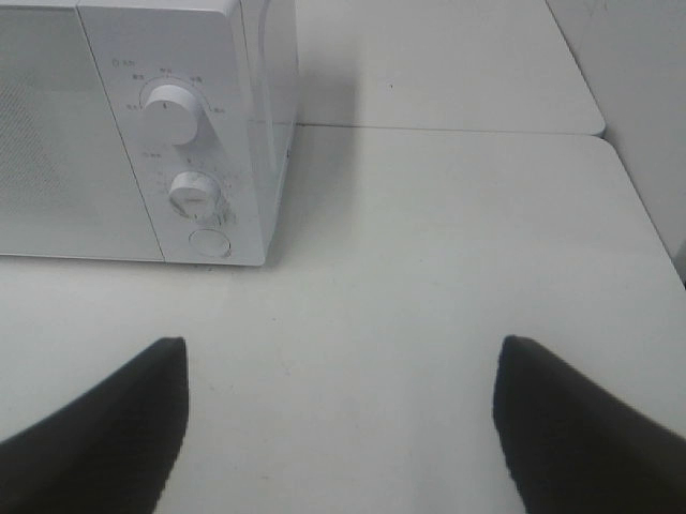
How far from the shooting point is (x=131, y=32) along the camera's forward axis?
0.332 meters

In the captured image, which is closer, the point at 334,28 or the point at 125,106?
the point at 125,106

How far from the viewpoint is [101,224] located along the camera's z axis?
1.505ft

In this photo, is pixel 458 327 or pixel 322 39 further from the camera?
pixel 322 39

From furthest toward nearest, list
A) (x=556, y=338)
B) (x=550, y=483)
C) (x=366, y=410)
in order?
(x=556, y=338)
(x=366, y=410)
(x=550, y=483)

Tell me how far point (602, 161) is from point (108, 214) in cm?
53.0

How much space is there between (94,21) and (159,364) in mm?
299

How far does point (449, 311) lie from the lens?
478 millimetres

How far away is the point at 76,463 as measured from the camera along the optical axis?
0.233ft

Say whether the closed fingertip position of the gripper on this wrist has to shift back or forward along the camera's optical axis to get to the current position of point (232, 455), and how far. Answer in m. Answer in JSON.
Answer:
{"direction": "forward", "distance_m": 0.270}

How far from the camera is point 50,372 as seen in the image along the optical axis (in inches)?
17.14

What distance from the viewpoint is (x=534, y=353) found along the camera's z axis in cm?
10.7

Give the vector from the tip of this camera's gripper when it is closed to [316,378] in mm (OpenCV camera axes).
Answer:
(-21, 83, 311)

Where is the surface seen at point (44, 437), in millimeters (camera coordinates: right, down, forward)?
(-42, 29, 77)

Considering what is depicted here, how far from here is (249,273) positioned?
50.6 centimetres

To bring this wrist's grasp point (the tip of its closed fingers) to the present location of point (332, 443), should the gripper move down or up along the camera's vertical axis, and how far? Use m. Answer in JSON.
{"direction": "down", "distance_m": 0.122}

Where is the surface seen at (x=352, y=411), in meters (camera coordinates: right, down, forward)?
(0.008, 0.135, 0.413)

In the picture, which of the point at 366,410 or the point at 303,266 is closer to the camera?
the point at 366,410

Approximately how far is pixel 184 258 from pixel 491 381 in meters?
0.285

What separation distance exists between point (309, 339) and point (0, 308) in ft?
0.901

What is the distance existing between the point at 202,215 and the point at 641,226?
437 millimetres

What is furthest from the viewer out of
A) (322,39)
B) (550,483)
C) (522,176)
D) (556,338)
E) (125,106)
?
(322,39)

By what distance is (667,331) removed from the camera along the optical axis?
0.468 metres

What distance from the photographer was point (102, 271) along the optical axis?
506 millimetres

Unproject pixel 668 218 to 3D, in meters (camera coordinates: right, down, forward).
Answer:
(0.323, -0.017, 0.536)

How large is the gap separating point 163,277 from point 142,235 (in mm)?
54

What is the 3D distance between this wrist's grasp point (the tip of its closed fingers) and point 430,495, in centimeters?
29.9
